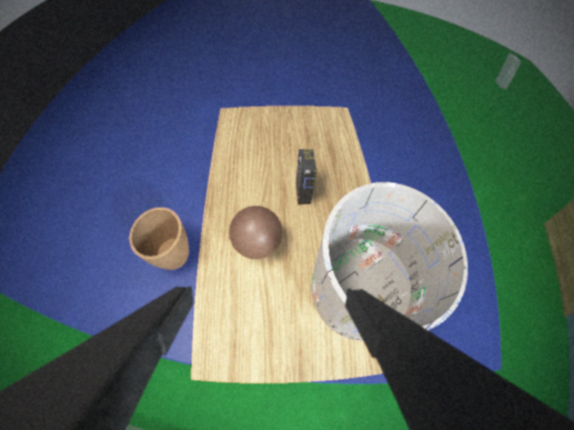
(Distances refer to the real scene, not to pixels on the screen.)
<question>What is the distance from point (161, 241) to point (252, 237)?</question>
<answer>14.4 centimetres.</answer>
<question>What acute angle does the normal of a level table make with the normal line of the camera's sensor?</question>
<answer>31°.</answer>
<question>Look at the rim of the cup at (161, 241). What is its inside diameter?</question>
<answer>6.2 centimetres.</answer>
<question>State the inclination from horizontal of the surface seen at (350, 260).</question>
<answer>0°.</answer>
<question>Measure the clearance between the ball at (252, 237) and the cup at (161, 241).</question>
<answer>5.3 centimetres.</answer>
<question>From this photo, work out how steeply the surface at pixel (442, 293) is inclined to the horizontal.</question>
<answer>88°.</answer>
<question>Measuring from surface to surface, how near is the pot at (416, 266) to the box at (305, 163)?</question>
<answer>6.7 centimetres.</answer>
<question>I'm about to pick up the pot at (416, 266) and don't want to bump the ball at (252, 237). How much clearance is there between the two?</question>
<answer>4.8 centimetres.</answer>
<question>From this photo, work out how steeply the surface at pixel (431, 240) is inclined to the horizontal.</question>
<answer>88°.</answer>
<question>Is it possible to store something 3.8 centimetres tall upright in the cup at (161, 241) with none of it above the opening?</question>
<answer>Yes.</answer>
